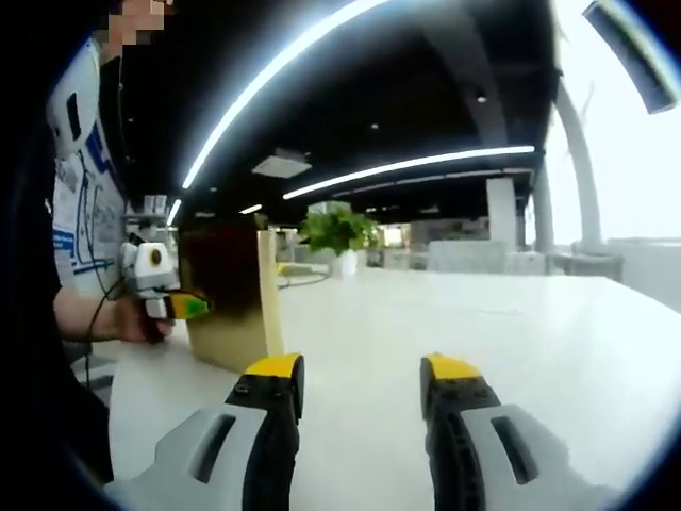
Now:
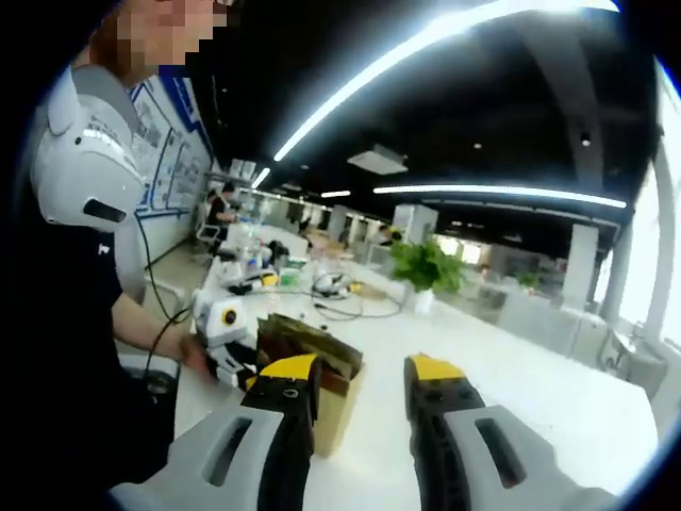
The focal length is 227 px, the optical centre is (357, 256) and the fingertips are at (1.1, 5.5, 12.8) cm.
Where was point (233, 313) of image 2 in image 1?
[158, 253]
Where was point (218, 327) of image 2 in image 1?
[146, 266]
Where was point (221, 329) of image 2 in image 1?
[149, 269]
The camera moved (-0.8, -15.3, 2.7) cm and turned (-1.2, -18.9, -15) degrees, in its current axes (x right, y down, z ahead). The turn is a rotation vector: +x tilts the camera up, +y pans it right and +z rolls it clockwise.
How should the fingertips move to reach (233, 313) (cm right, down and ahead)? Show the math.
In image 1: (158, 253)
Lens distortion: too large to triangulate
Depth by eye ≈ 28.0 cm
Right of the camera ≈ -17.6 cm
Down from the camera ≈ 8.1 cm
Offset = (right, down, depth) − fingertips = (-17.6, 8.1, 28.0) − (1.1, 5.5, 12.8) = (-18.7, 2.6, 15.2) cm
If I closed now, would that point be between the fingertips? no
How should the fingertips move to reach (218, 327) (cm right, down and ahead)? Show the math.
In image 1: (146, 266)
Lens distortion: too large to triangulate
Depth by eye ≈ 26.0 cm
Right of the camera ≈ -19.2 cm
Down from the camera ≈ 9.8 cm
Offset = (right, down, depth) − fingertips = (-19.2, 9.8, 26.0) − (1.1, 5.5, 12.8) = (-20.3, 4.3, 13.2) cm
If I closed now, would that point be between the fingertips? no
